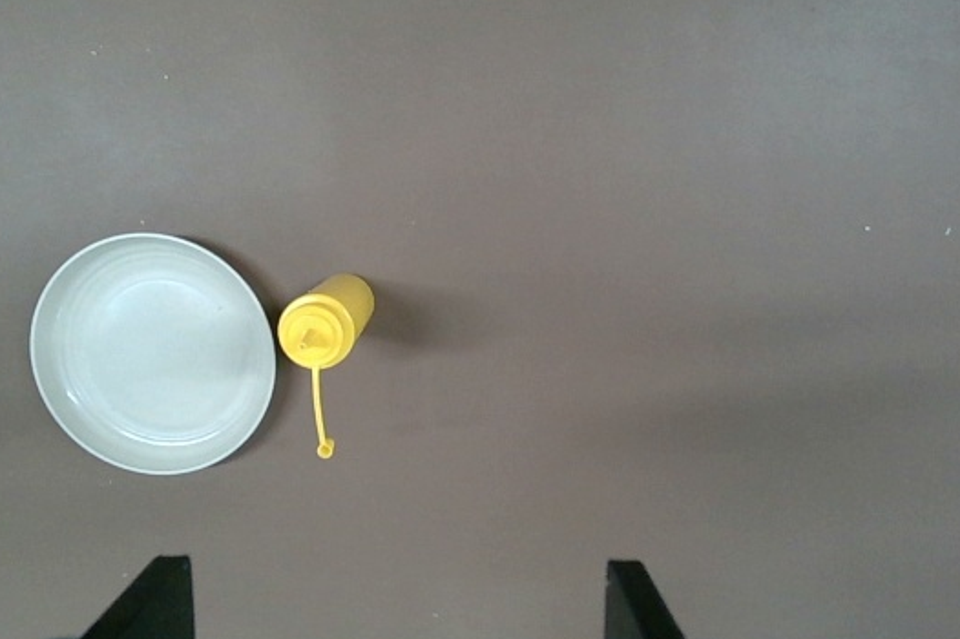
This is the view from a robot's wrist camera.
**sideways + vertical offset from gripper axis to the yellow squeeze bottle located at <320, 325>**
Jog 2.5 in left and 1.0 in up.

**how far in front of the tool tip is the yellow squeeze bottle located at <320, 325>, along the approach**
10.3 in more.

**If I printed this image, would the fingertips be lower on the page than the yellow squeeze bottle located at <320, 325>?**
Yes.

